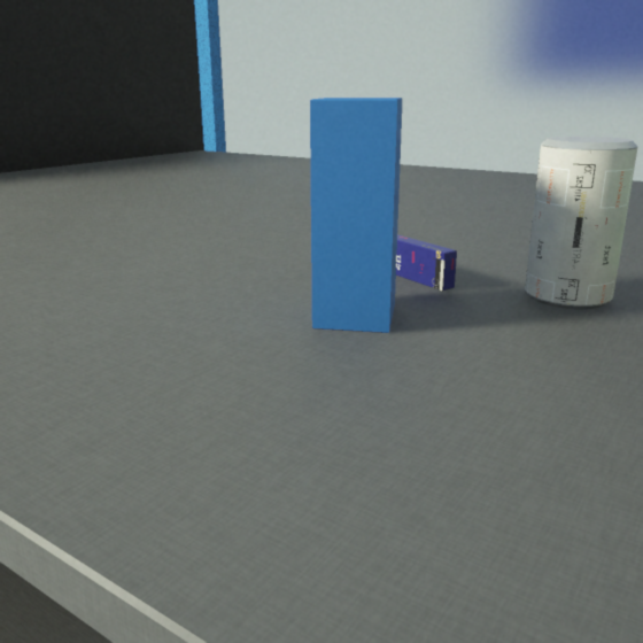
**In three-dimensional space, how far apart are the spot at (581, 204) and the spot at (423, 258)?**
About 0.13 m.

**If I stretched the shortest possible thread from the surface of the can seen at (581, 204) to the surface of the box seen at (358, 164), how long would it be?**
About 0.11 m.

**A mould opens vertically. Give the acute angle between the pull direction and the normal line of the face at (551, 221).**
About 90°.

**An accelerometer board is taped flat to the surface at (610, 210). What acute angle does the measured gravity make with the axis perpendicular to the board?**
About 90°.

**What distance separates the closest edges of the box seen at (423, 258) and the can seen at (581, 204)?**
About 0.06 m.

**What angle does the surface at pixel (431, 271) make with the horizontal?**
About 90°.

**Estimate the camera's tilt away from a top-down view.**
About 70°.

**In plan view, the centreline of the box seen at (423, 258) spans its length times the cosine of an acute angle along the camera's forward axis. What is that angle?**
About 35°.

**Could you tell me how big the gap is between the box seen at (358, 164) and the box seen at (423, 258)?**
About 0.05 m.

